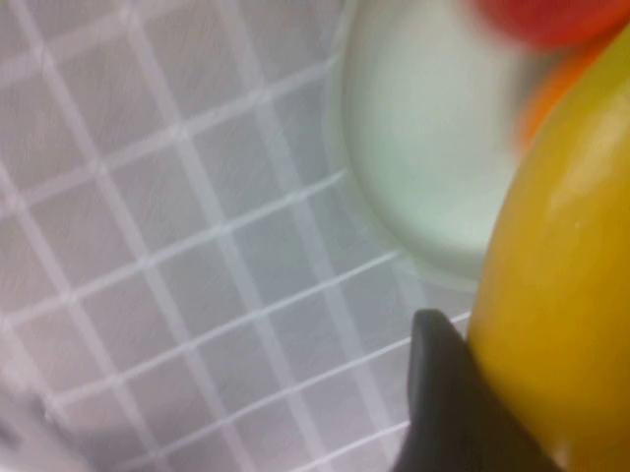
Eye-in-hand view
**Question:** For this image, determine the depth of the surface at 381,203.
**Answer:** About 31.5 cm.

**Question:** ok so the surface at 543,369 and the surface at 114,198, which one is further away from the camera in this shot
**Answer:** Farther: the surface at 114,198

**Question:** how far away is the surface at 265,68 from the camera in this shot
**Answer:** Depth: 29.0 cm.

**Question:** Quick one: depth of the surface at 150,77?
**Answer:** 28.6 cm.

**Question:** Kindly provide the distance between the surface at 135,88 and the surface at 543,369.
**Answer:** Best guess: 25.5 cm.

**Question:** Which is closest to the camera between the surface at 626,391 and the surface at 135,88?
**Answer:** It's the surface at 626,391.

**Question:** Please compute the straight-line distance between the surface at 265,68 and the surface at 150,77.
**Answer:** I'd say 5.5 cm.

